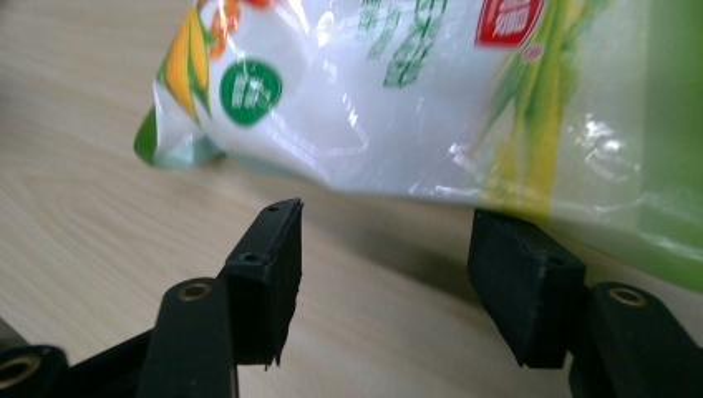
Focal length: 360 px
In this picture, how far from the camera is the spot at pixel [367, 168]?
About 8.8 cm.
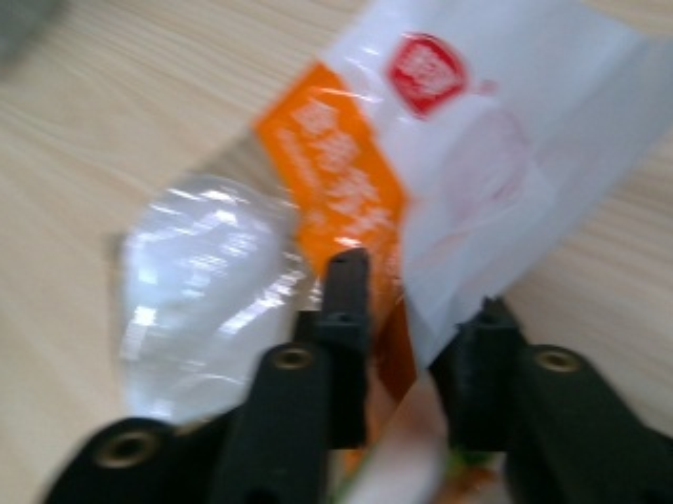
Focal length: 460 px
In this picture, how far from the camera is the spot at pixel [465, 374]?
About 7.3 cm.
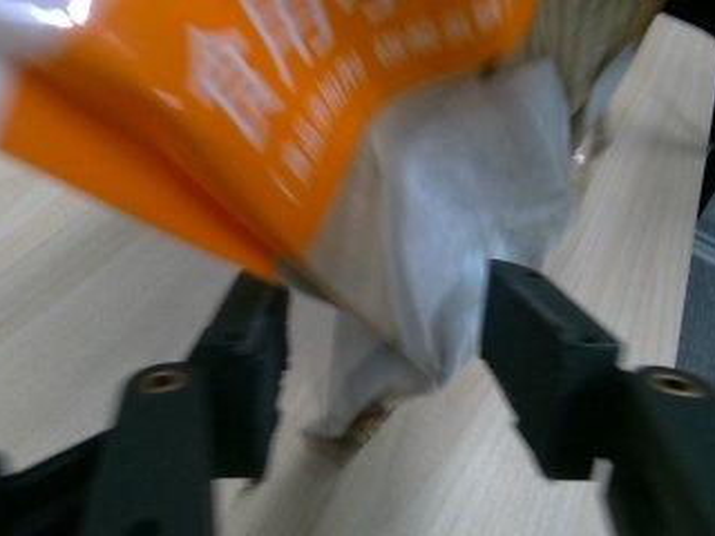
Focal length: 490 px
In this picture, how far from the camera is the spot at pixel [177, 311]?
About 15.6 cm.
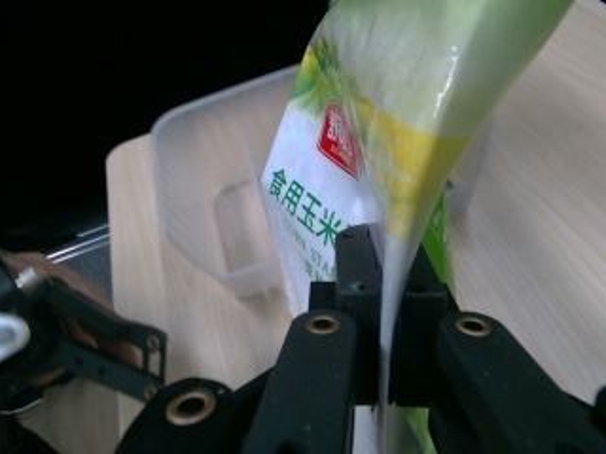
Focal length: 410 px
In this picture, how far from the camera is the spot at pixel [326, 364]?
About 6.1 cm.
